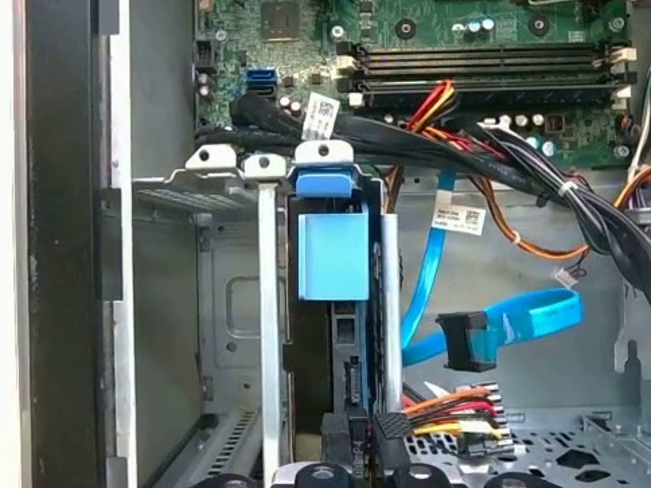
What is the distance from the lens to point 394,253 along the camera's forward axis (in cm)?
16.9

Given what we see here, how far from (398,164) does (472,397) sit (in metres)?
0.107

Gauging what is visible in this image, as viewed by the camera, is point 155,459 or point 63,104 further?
point 155,459

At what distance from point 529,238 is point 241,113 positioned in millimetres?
177

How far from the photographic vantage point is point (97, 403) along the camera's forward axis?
14.6cm

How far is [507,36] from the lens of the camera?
0.296 metres

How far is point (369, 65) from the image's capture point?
0.948 ft

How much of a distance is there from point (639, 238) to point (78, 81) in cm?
21.3

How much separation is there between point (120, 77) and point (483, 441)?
16.0cm

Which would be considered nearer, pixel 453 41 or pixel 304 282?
pixel 304 282

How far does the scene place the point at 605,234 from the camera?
0.745 feet

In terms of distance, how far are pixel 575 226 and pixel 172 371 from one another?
234 millimetres

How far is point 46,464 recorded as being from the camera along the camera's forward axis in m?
0.145

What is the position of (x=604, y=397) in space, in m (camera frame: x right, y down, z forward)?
(0.164, 0.090, 0.312)

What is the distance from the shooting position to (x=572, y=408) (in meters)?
0.313

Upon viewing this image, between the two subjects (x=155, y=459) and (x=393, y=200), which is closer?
(x=155, y=459)

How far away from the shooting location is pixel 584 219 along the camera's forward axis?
0.229 m

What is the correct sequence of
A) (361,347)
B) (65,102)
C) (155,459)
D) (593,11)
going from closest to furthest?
(65,102), (361,347), (155,459), (593,11)

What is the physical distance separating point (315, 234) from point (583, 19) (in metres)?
0.235

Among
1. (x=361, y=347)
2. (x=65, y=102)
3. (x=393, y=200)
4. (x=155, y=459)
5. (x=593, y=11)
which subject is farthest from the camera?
(x=593, y=11)

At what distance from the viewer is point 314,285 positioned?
0.524 feet

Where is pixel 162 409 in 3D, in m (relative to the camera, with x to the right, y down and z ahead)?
(-0.070, 0.071, 0.231)

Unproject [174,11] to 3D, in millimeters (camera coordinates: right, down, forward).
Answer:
(-75, -116, 263)
